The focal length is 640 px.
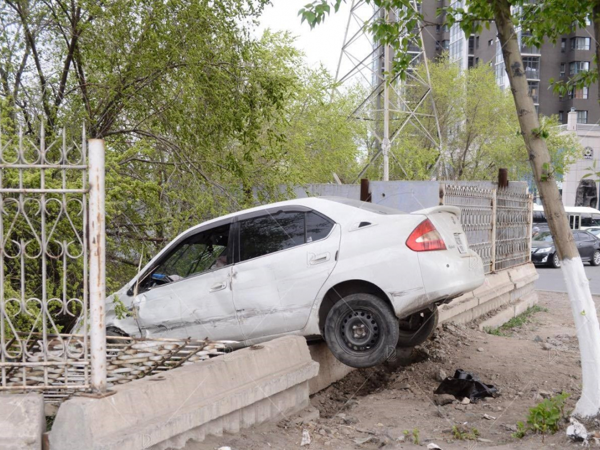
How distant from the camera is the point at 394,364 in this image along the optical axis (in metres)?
8.06

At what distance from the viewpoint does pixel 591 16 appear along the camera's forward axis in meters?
5.60

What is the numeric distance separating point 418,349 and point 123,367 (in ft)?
12.9

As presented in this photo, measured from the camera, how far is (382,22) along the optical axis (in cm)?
670

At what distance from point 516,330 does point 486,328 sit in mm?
1076

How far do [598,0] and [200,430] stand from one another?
14.4ft

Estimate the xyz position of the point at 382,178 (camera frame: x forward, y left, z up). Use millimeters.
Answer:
(36008, -4642, 2598)

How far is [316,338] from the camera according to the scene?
6.85m

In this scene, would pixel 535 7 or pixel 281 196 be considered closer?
pixel 535 7

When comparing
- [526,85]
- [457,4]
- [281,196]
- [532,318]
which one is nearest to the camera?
[526,85]

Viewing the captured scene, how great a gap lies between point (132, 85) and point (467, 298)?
6.13 meters

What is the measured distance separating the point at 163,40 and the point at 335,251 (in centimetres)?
435

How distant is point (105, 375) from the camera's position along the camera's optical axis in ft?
13.7

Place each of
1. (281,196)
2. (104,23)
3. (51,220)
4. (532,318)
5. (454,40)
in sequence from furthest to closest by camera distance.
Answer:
(454,40) → (532,318) → (281,196) → (104,23) → (51,220)

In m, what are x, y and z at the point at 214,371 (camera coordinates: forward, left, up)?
(4.98, 0.67, -1.14)

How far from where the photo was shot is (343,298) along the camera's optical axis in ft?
20.8

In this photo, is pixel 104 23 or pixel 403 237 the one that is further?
pixel 104 23

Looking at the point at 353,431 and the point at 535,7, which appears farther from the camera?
the point at 535,7

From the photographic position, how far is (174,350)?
19.0 ft

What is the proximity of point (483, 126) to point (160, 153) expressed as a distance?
3192 centimetres

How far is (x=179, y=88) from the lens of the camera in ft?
29.9

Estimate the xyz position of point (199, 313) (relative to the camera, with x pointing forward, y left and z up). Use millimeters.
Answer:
(7002, 1102, -964)

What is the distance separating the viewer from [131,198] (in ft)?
28.2
